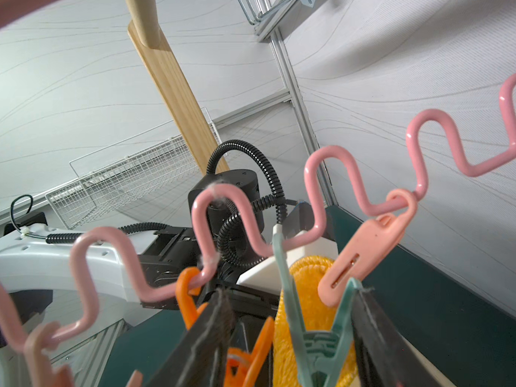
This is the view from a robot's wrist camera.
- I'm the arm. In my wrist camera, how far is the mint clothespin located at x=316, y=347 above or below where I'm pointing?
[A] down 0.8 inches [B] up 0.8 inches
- A
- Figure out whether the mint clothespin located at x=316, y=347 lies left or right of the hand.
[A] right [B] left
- A
